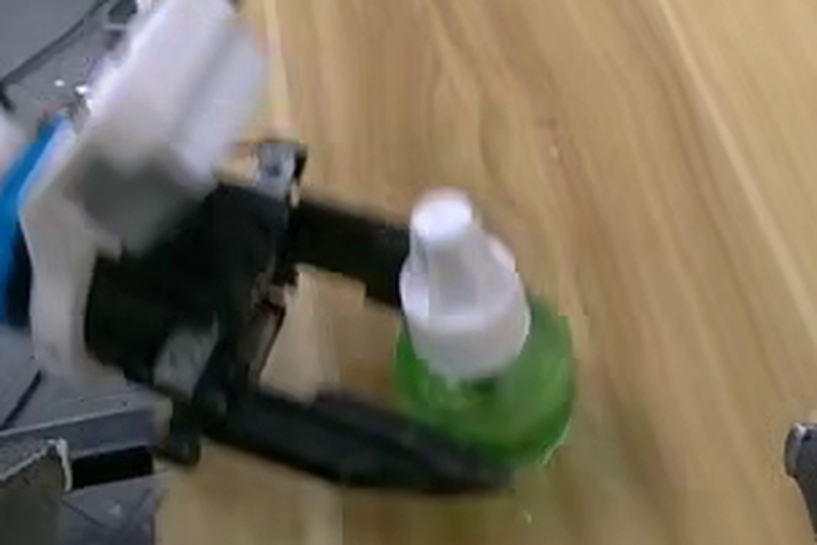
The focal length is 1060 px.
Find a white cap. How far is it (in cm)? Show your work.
Pixel: (465, 303)
Edges: (402, 304), (512, 267)
Span in the image = sqrt((512 - 402)**2 + (304 - 267)**2) = 116 px
Physical span ~ 2.9 cm
Distance = focal length * physical span / span in the image = 1060 * 2.9 / 116 = 26.5 cm
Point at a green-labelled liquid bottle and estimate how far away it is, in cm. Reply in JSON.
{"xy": [483, 352], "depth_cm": 27.3}
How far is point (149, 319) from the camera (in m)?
0.266
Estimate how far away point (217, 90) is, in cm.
24.0
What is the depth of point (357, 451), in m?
0.279
